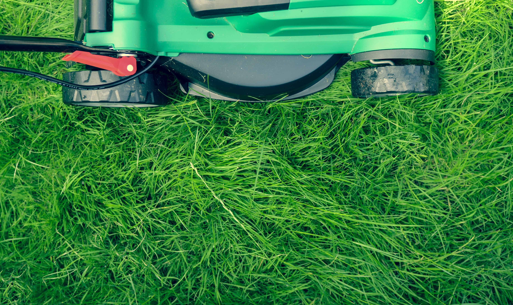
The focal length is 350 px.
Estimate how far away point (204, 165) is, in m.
0.66
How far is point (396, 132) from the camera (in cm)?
65.9
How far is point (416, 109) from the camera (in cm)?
66.9
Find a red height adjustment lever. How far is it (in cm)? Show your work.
Location: (105, 62)
Endpoints: (64, 56), (136, 68)
Apparent size = sqrt((136 - 64)^2 + (68 - 56)^2) = 73 px
True size ≈ 11.5 cm
Depth = focal length * true size / apparent size = 350 * 11.5 / 73 = 55.1 cm
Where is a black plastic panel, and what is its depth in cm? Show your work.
Location: (252, 73)
Endpoints: (162, 67), (349, 58)
Apparent size = sqrt((349 - 162)^2 + (67 - 58)^2) = 187 px
True size ≈ 32.3 cm
Depth = focal length * true size / apparent size = 350 * 32.3 / 187 = 60.5 cm
